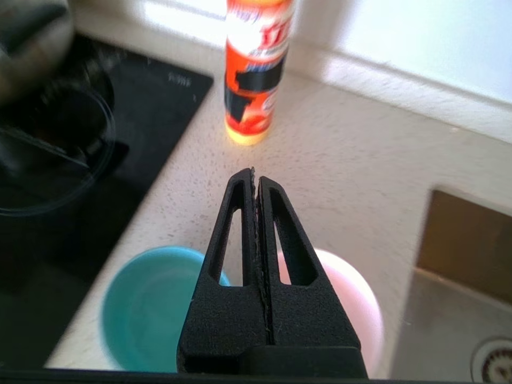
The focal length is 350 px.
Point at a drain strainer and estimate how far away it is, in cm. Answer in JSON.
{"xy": [506, 363], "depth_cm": 48.1}
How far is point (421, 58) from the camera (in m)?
0.393
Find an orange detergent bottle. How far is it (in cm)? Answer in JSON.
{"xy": [259, 17], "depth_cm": 25.7}
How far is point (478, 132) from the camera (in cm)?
41.1
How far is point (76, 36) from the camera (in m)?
0.472
